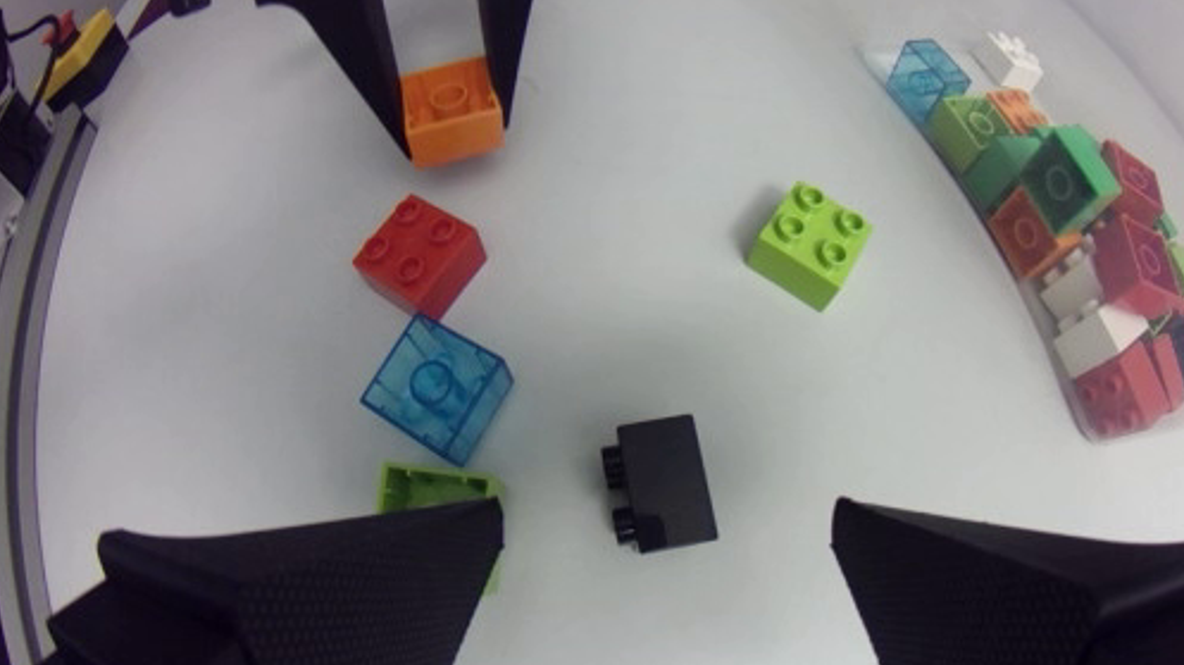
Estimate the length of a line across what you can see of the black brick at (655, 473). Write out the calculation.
Actual size ≈ 3.1 cm
Endpoints: (646, 420), (668, 549)
Size in the image = √((668 - 646)² + (549 - 420)²) = 131 px
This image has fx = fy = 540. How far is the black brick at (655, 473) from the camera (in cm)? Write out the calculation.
Distance = focal length · actual size / size in the image = 540 · 3.1 / 131 = 12.8 cm
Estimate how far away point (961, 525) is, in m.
0.07
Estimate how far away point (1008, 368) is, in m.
0.18
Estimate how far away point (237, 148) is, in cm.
18.3
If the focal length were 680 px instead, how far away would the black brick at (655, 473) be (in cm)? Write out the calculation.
Distance = focal length · actual size / size in the image = 680 · 3.1 / 131 = 16.1 cm
